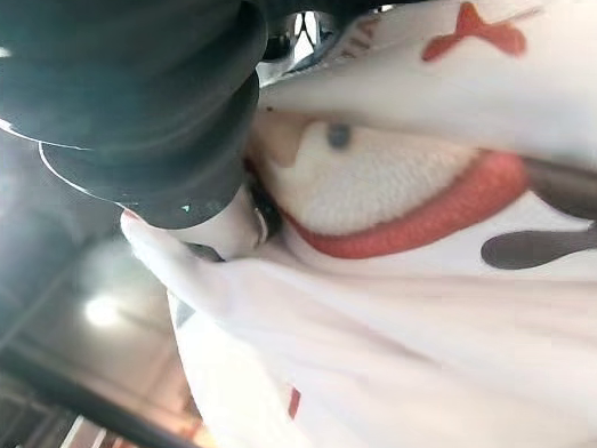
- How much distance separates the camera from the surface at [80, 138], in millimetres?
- 63 millimetres.
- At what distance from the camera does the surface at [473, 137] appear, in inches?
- 3.0 inches.
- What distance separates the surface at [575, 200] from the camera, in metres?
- 0.070 metres.
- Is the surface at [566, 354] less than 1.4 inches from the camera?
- Nope.
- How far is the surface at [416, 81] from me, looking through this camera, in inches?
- 3.1 inches.
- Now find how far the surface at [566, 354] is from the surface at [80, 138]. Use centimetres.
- 10.4 centimetres.
